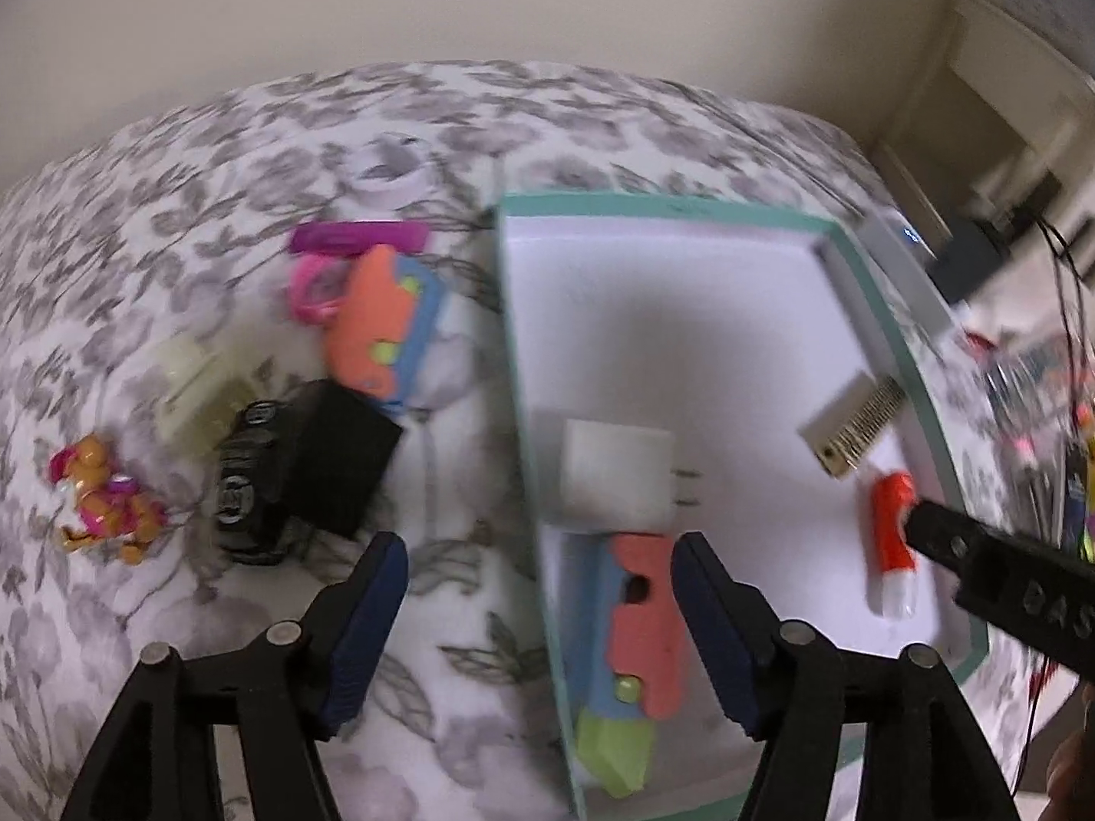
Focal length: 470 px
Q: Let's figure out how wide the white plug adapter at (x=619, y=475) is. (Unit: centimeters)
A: It's about 4.4 cm across.
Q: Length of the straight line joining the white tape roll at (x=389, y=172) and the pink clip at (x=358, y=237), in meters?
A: Straight line: 0.094 m.
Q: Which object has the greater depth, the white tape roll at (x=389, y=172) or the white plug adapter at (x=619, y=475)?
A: The white tape roll is further away.
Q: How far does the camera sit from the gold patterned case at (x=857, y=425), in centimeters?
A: Roughly 19.9 cm.
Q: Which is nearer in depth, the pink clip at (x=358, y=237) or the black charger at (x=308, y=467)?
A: The black charger.
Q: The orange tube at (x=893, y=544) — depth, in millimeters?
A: The depth is 174 mm.
